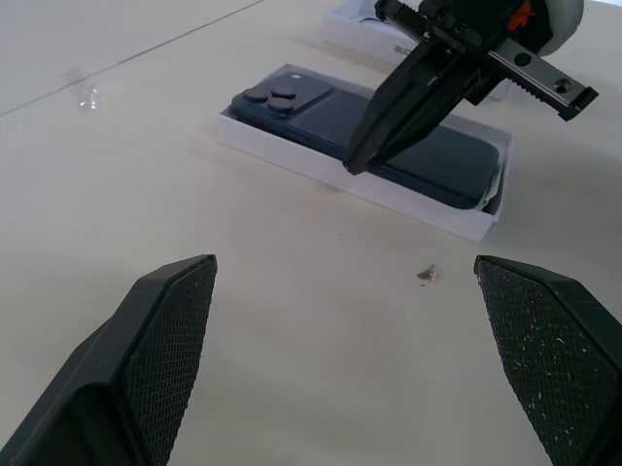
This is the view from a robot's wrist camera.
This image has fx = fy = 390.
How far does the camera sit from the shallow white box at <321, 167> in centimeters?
Approximately 22.3 centimetres.
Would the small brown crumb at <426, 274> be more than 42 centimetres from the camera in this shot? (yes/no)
no
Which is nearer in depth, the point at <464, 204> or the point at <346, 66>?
The point at <464, 204>.
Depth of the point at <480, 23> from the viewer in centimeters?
Maybe 15.0 centimetres.
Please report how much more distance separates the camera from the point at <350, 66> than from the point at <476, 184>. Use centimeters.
I'd say 13.5 centimetres.
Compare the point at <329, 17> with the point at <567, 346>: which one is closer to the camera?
The point at <567, 346>, by the look of it.
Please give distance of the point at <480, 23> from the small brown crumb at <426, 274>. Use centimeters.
Around 11.2 centimetres.
